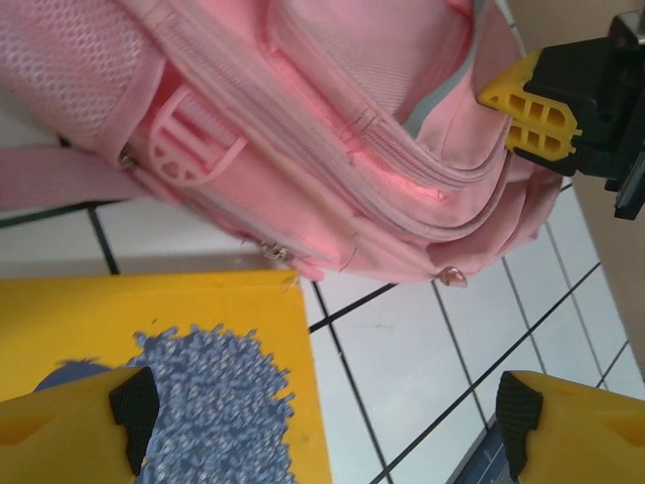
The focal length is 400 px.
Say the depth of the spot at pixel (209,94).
15.2 centimetres.
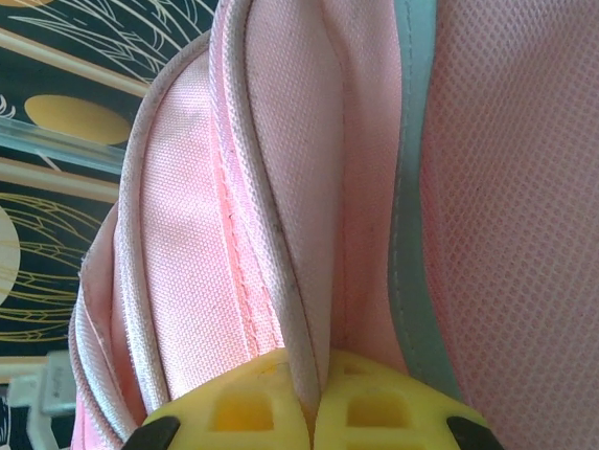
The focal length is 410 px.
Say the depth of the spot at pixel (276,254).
7.2 centimetres.
